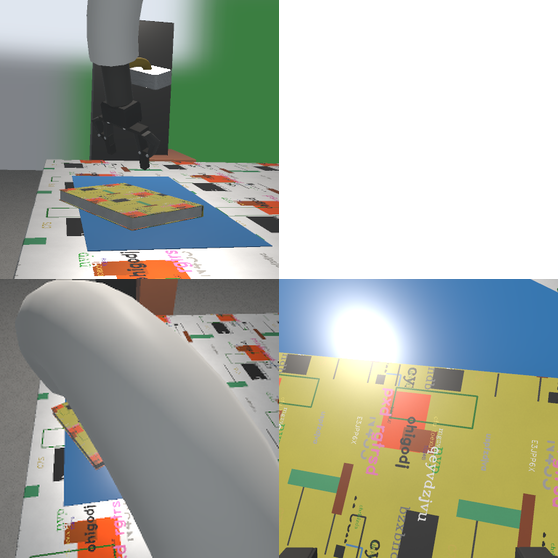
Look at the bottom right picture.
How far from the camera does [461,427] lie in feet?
0.650

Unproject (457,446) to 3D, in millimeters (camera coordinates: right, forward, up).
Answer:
(22, 196, -15)

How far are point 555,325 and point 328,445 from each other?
16.0cm

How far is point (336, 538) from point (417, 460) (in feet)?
0.201

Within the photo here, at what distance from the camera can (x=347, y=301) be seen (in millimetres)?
265

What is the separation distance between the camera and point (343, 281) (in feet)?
0.892

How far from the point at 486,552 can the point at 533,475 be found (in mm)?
45

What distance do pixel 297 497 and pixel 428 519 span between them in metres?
0.078

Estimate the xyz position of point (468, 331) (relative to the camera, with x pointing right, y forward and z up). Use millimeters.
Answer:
(34, 237, 58)

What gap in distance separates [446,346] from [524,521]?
0.121 metres

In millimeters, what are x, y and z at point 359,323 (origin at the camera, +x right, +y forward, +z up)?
(-43, 257, 68)

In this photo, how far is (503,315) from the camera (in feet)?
0.770

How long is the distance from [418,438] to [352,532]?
63 millimetres

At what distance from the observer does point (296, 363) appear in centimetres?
23.4

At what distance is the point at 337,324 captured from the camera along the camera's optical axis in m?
0.261

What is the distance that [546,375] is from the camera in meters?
0.217

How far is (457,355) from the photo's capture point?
9.18 inches

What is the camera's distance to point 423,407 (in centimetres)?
20.7
